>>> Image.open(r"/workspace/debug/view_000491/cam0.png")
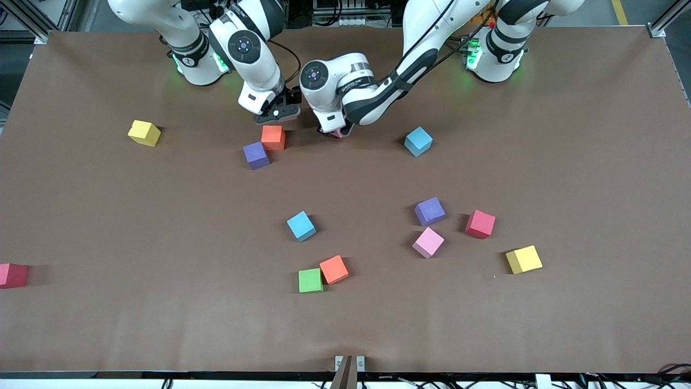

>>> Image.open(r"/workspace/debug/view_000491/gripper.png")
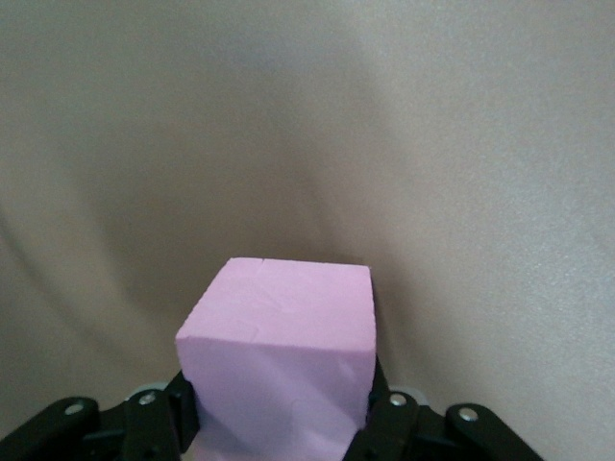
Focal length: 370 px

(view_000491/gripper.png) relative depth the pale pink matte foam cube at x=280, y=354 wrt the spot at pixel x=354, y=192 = -5 cm
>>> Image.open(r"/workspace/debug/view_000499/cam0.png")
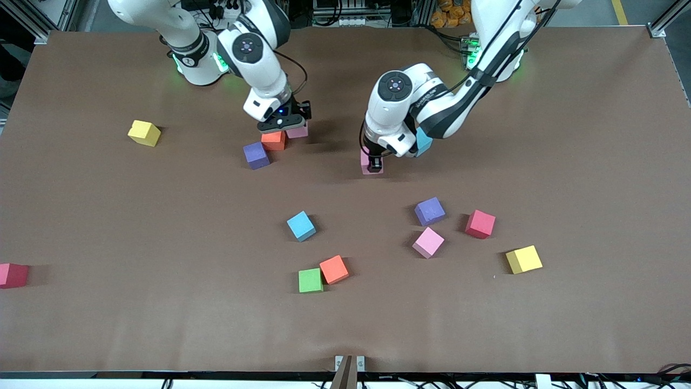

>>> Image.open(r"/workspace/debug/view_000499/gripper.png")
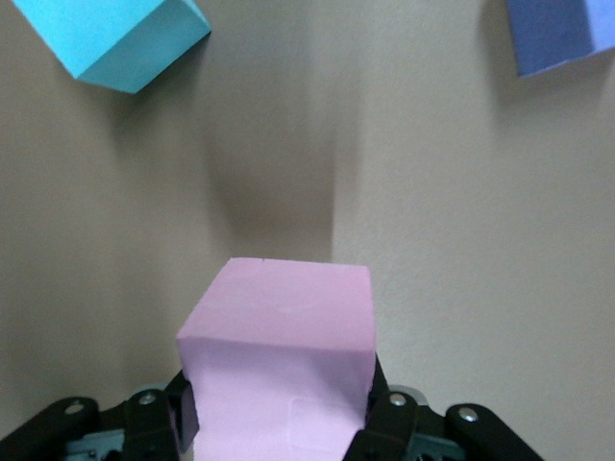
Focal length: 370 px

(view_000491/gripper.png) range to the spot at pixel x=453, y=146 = 16 cm
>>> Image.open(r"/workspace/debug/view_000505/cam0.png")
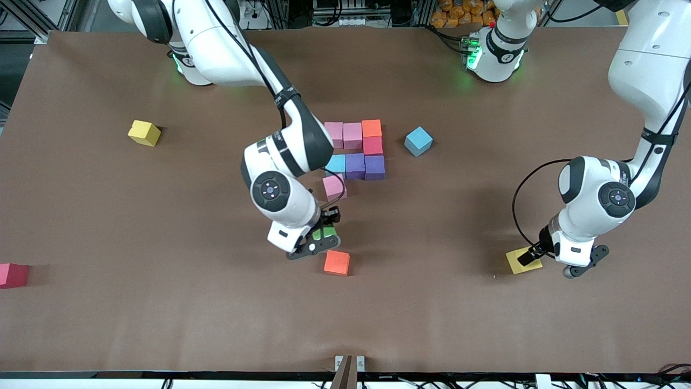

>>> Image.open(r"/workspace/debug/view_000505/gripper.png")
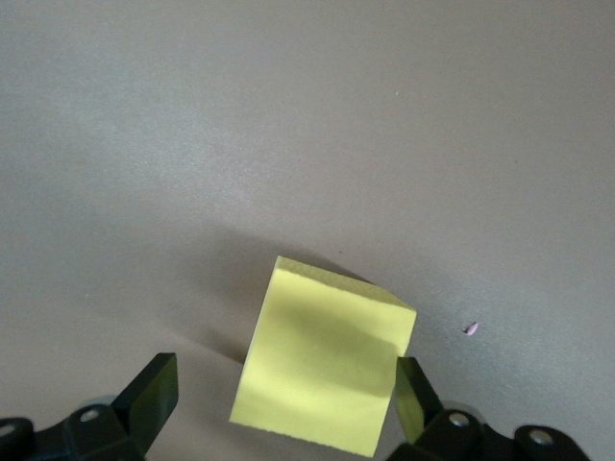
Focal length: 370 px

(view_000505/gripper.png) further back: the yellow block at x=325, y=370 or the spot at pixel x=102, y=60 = the spot at pixel x=102, y=60
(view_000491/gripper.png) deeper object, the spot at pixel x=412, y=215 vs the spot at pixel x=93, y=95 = the spot at pixel x=93, y=95
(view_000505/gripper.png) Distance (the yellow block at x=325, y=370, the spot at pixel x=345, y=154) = 11 cm
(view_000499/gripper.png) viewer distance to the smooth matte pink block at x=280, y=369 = 12 cm
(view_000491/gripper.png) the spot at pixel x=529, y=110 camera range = 15 cm
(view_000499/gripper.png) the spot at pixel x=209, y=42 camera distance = 22 cm
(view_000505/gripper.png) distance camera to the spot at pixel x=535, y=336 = 22 cm
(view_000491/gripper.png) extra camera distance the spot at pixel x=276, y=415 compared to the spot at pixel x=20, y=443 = 3 cm
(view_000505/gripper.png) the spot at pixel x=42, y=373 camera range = 20 cm
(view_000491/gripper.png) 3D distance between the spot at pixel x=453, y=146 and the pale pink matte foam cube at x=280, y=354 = 11 cm
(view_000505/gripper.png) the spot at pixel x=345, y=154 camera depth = 20 cm
